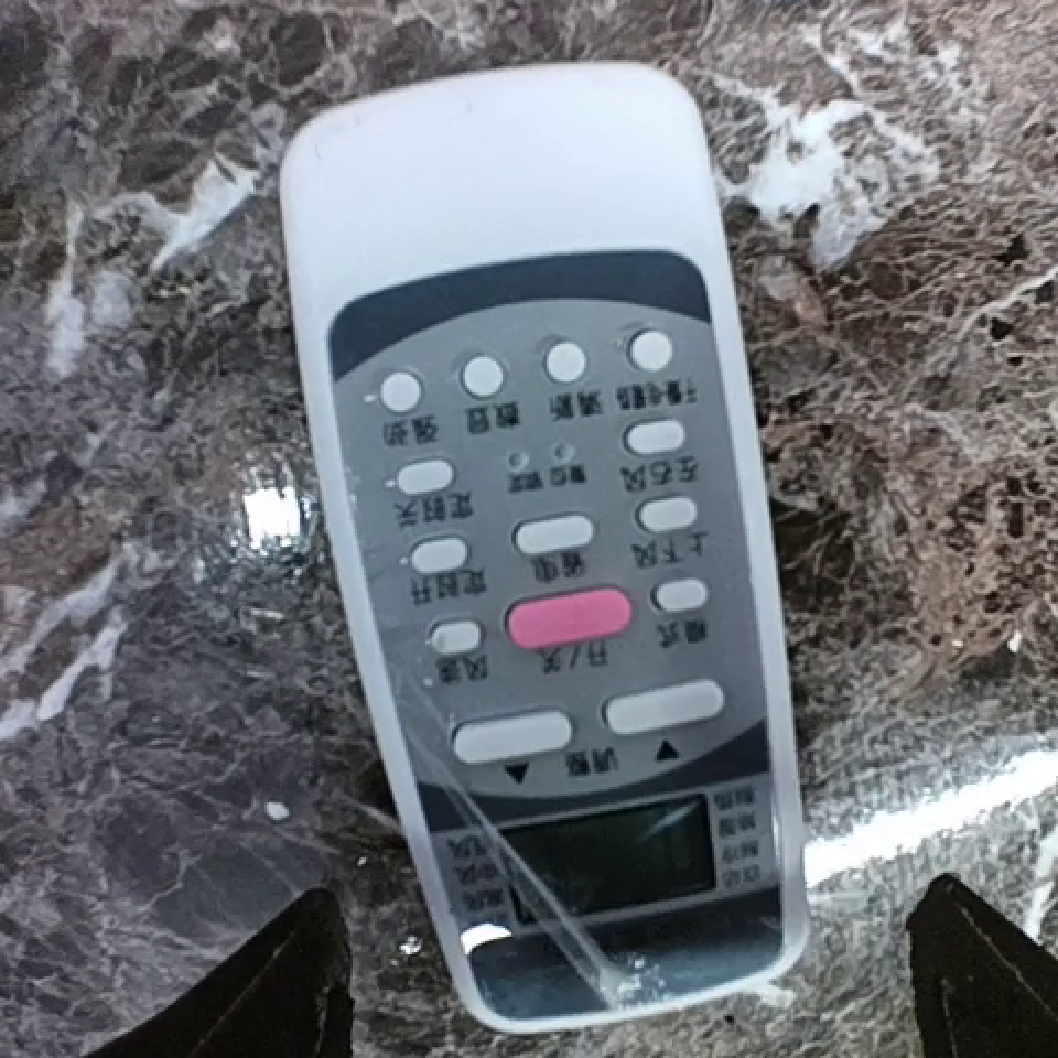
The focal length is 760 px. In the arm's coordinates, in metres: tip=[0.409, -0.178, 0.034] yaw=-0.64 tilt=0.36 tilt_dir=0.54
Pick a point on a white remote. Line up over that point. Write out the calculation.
White remote: pixel (514, 307)
Where the gripper would land: (632, 927)
Error right in the image ≈ -0.013 m
Error up in the image ≈ 0.080 m
Image right, in the arm's axes = (cos(yaw), sin(yaw)) = (cos(-0.64), sin(-0.64)) = (0.802, -0.597)
Image up, in the arm's axes = (-sin(yaw), cos(yaw)) = (0.597, 0.802)
Move = error right × image right + error up × image up = -0.013 × (0.802, -0.597) + 0.080 × (0.597, 0.802) = (0.037, 0.072) m
New position = tip + move = (0.409, -0.178) + (0.037, 0.072) = (0.446, -0.106) m
Distance to move = √(0.037² + 0.072²) = 0.081 m
Lined up before the move (within 0.02 m)? 0.081 ≥ 0.02, so no
